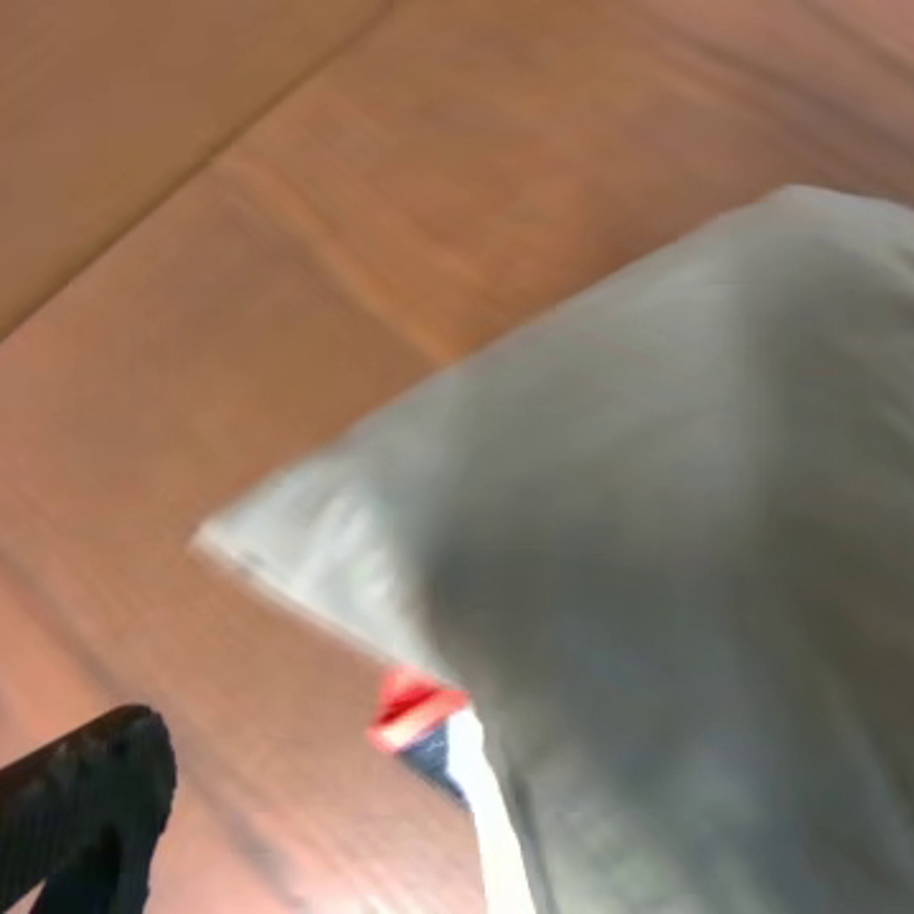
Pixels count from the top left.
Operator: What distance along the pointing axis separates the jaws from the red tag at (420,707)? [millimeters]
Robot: Roughly 171 mm
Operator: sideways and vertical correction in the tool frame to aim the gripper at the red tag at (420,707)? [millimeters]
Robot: 54 mm to the left / 152 mm down
